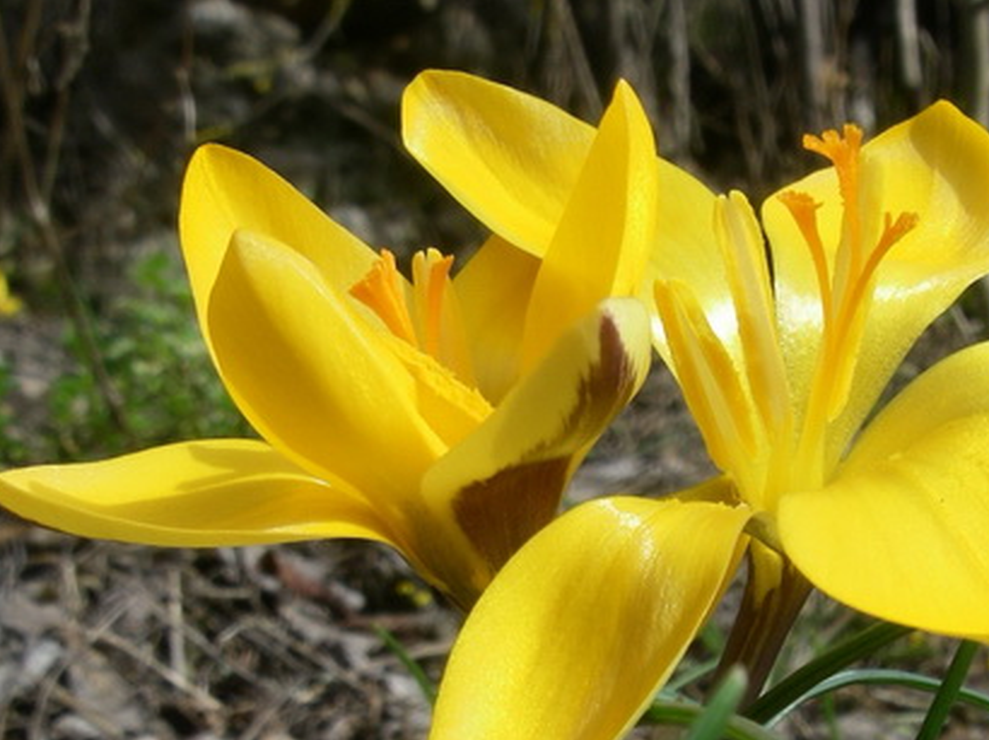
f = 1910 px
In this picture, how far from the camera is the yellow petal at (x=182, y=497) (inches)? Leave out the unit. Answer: 5.9
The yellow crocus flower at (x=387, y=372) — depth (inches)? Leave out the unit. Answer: 5.7
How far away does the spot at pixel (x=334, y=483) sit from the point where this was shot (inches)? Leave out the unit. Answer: 5.9
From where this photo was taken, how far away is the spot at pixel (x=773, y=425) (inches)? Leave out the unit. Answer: 6.1
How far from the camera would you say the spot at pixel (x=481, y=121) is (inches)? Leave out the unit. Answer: 6.4
